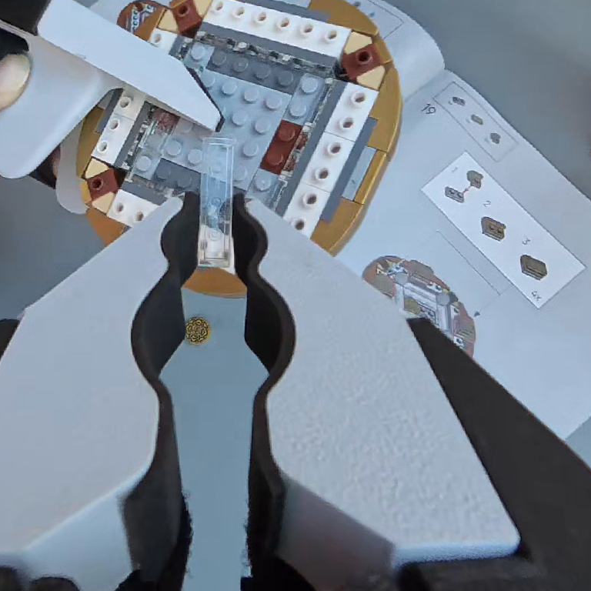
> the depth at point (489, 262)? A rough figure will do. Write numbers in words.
Thirty-six centimetres
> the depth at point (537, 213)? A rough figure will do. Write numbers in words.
Thirty-seven centimetres
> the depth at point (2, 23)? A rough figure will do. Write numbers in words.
Nineteen centimetres
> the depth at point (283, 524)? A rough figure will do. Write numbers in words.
Seven centimetres
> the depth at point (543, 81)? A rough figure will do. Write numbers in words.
Thirty-nine centimetres
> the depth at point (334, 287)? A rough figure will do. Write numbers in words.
Ten centimetres
